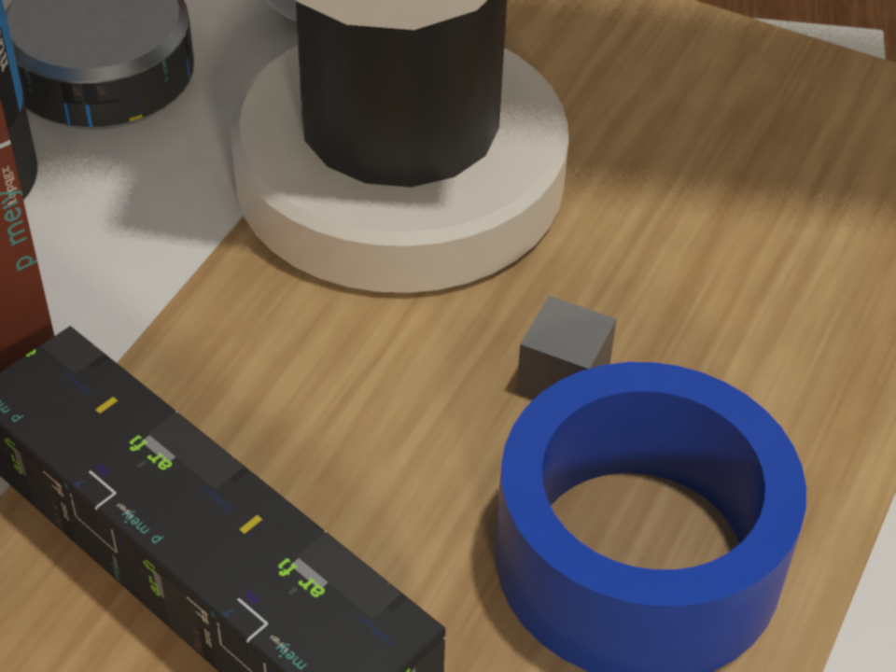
Query: Find the real distance, not the image one, between the can located at (101, 59) and the block located at (562, 345). Roughly is fine.
Result: ~253mm
Query: What's the camera's distance to the can located at (101, 59)? Roughly is fine.
Result: ~727mm
Query: In terms of distance from the camera, does pixel (674, 628) exceed the block located at (562, 345)? Reply YES or NO.
Result: NO
